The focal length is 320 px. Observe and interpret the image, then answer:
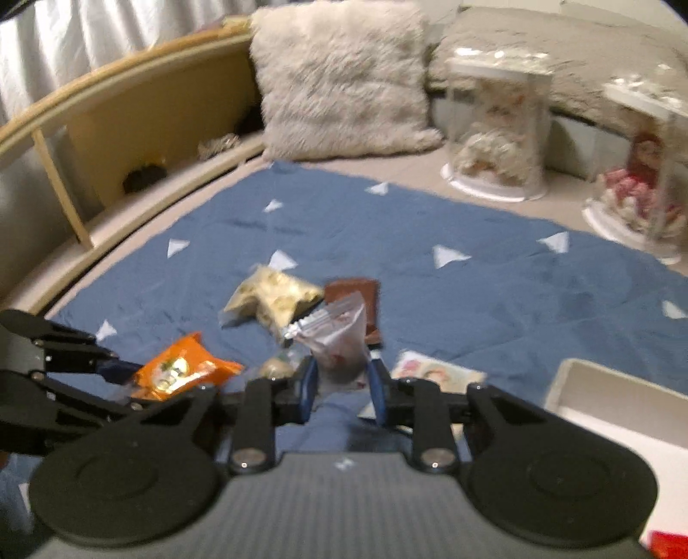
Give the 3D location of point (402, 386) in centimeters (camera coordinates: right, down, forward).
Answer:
(1.9, 3.1, 10.0)

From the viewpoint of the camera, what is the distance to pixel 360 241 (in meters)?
0.374

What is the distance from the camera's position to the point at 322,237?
0.389m

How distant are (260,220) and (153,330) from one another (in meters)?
0.210

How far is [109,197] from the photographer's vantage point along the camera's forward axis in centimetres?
61.1

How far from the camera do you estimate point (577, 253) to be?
0.293 metres

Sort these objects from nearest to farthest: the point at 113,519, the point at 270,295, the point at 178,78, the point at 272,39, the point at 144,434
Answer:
the point at 113,519
the point at 144,434
the point at 270,295
the point at 272,39
the point at 178,78

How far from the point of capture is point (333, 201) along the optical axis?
0.447 m

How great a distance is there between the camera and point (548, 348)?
0.223 metres

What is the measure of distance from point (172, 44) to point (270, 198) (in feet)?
1.251

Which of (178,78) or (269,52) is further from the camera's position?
(178,78)

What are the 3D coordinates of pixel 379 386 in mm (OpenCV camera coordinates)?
(12, 32, 107)

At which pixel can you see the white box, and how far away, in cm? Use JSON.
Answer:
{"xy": [602, 396], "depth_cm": 16.0}

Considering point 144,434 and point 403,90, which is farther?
point 403,90

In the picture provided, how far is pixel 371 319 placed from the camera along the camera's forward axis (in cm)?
28.2

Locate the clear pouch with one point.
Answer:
(340, 340)

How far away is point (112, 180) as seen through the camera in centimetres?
60.2

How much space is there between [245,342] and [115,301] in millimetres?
216

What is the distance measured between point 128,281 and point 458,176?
0.543 meters
